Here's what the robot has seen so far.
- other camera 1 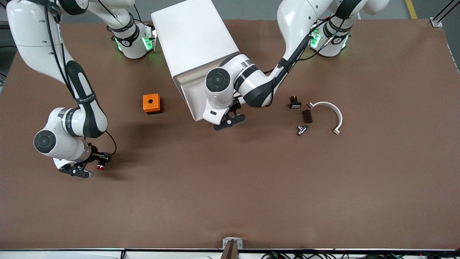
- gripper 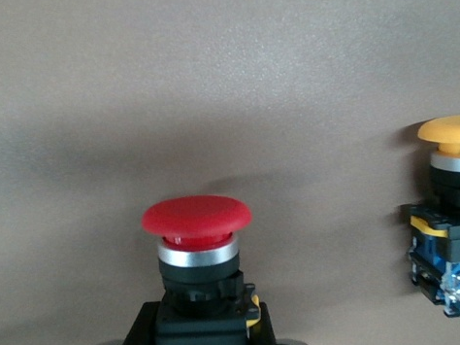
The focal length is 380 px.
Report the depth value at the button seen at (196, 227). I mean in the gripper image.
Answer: 125 millimeters
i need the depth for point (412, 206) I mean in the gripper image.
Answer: 167 millimeters
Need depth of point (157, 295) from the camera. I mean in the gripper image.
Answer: 172 millimeters
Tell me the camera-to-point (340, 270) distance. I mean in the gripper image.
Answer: 173 millimeters
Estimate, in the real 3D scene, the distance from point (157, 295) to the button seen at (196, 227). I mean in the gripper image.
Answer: 65 millimeters
